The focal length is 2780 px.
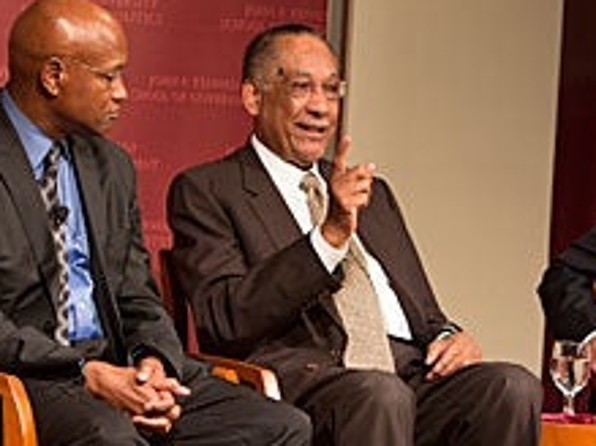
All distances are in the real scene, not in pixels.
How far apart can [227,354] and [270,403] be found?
0.39 m

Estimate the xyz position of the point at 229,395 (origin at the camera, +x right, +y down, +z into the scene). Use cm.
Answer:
(-13, 34, 540)

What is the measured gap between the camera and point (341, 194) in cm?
554

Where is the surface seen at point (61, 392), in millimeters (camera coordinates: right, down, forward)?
(-441, 317, 5177)

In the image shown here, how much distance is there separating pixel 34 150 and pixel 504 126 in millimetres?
2082

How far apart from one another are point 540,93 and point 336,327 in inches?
66.3

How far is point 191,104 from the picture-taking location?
686 cm

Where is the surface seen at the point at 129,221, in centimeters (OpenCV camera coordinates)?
(-34, 0, 561)

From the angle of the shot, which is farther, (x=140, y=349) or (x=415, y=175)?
(x=415, y=175)

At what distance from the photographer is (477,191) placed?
724 cm

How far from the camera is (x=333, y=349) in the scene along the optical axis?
5753mm

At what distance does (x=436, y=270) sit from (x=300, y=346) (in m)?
1.52

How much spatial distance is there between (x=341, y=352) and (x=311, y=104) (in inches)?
21.8

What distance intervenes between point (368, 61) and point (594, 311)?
124 centimetres

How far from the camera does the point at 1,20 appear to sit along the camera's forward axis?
255 inches

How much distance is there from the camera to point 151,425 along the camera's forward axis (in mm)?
5266

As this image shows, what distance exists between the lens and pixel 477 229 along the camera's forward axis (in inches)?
285

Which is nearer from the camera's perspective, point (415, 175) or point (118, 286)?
point (118, 286)

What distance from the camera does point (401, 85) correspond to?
23.4 ft

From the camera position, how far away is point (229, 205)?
5.82 m
